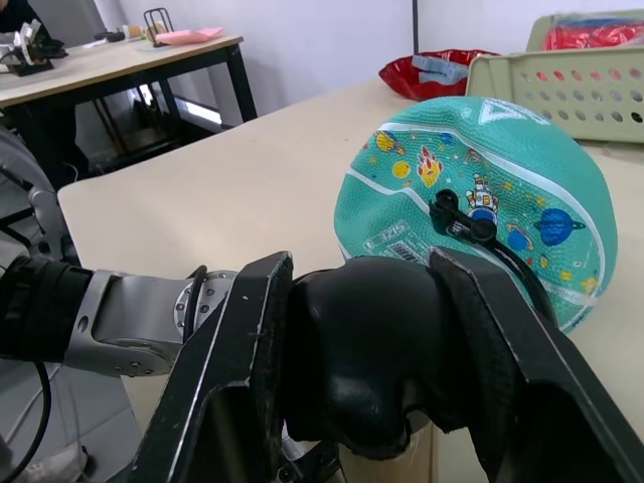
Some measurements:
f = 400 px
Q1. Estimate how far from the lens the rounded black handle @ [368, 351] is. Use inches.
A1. 2.7

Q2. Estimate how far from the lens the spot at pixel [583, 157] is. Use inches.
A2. 8.3

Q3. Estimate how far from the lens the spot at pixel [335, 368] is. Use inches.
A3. 2.7

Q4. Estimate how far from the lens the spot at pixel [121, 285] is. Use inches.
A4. 9.5

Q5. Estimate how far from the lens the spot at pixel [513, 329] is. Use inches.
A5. 2.4

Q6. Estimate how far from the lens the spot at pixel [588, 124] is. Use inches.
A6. 17.9

